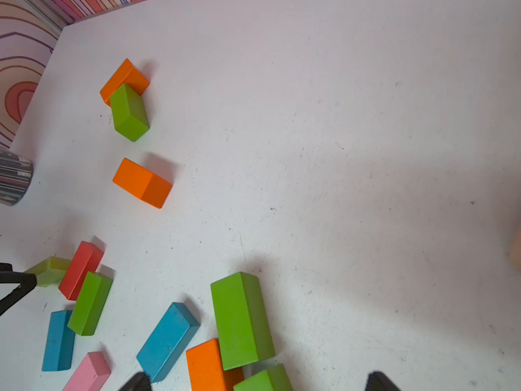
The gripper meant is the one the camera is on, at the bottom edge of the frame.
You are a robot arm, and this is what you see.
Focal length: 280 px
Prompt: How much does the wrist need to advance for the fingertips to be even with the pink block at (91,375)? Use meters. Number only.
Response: 0.120

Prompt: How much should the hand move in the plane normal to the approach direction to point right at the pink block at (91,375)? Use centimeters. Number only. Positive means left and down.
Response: [16.8, 15.4]

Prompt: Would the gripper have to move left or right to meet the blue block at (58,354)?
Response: left

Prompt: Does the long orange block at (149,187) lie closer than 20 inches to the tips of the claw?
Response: yep

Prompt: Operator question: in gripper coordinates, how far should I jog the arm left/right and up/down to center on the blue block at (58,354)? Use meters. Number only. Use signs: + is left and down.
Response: [0.224, 0.163]

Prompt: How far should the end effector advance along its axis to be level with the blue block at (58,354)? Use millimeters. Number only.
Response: 150

